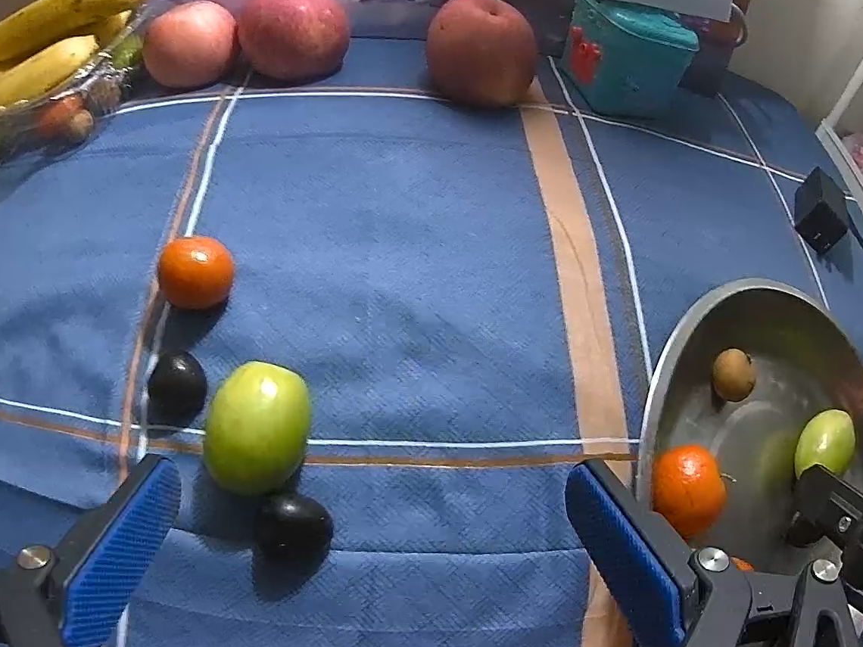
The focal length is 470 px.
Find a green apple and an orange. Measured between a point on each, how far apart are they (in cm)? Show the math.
Green apple: at (257, 418), depth ≈ 15.6 cm
Orange: at (686, 483), depth ≈ 14.3 cm
Offset in the image plane ≈ 16.6 cm
Depth offset = 15.6 - 14.3 = 1.3 cm
Straight-line distance = √(offset in the image plane² + depth offset²) = √(16.6² + 1.3²) = 16.7 cm
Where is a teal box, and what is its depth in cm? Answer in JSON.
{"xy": [627, 57], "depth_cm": 24.2}
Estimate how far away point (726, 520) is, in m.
0.16
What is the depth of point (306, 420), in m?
0.17
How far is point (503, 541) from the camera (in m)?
0.17
